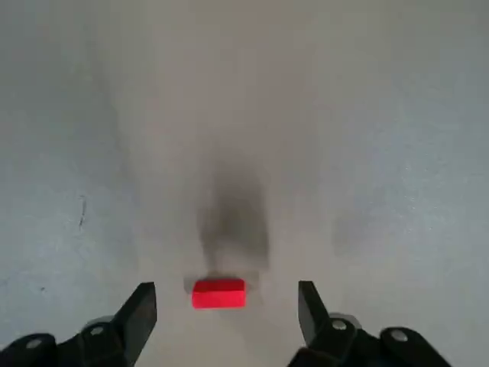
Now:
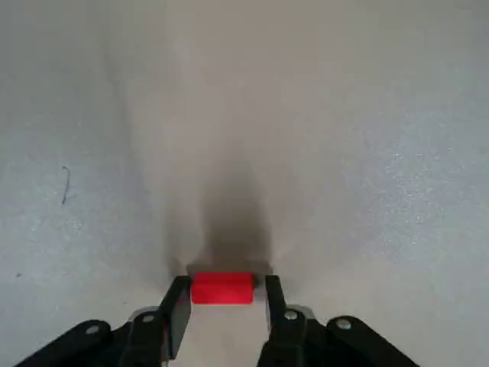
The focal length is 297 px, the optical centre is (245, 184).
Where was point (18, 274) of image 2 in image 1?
[42, 288]
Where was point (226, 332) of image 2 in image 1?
[224, 332]
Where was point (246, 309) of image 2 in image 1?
[240, 311]
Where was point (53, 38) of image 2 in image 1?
[67, 92]
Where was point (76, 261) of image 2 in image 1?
[92, 275]
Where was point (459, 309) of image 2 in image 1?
[426, 302]
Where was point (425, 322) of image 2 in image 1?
[397, 316]
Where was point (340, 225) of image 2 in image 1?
[316, 234]
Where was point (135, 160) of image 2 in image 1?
[138, 188]
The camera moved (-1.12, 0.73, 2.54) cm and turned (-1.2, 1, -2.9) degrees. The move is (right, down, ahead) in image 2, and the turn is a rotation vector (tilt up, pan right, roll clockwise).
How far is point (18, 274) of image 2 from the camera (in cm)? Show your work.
Match in image 1: (42, 288)
Lens distortion: small
Corrected for the turn = (42, 288) rotated by (1.2, -1, 2.9) degrees = (31, 272)
Shift in x = 31 - 18 = 13 px
Pixels from centre = 31 - 245 = -214 px
Depth = (focal length * move right - pixels from centre * move ahead) / shift = (297 * (-1.12) - (-214) * 2.54) / 13 = (-332.64 - (-543.56)) / 13 = 210.92 / 13 = 16.2 cm
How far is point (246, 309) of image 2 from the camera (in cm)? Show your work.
Match in image 1: (240, 311)
Lens distortion: small
Corrected for the turn = (240, 311) rotated by (1.2, -1, 2.9) degrees = (229, 303)
Shift in x = 229 - 246 = -17 px
Pixels from centre = 229 - 245 = -16 px
Depth = (focal length * move right - pixels from centre * move ahead) / shift = (297 * (-1.12) - (-16) * 2.54) / (-17) = (-332.64 - (-40.64)) / (-17) = -292 / (-17) = 17.2 cm
